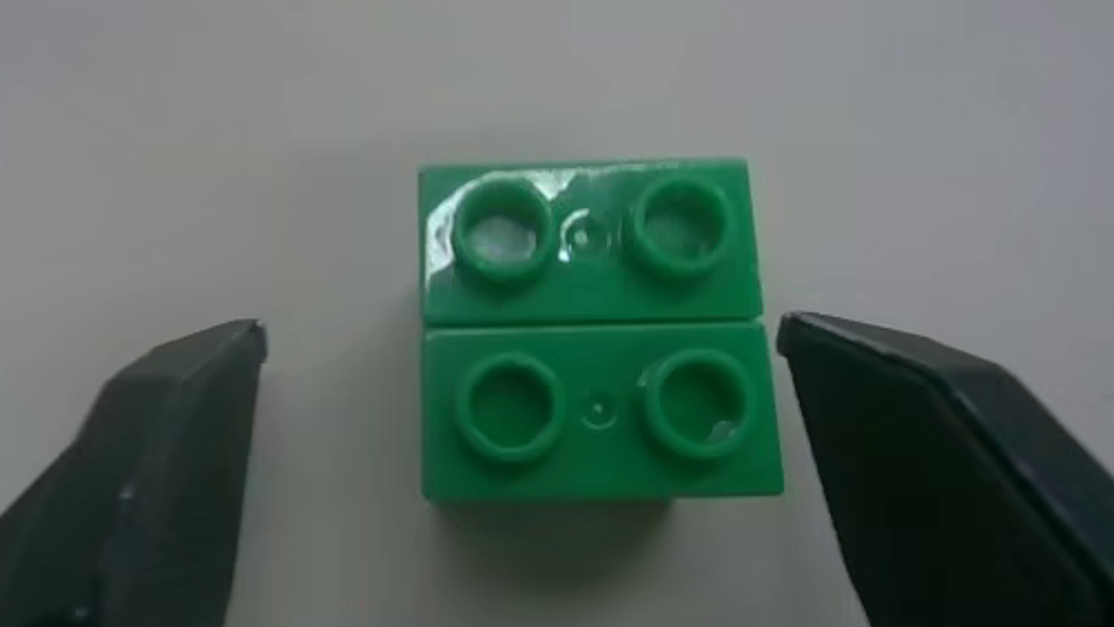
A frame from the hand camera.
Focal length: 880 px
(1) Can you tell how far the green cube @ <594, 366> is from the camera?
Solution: It's roughly 8.5 centimeters from the lens.
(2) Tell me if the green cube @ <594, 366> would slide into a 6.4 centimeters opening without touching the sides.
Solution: yes
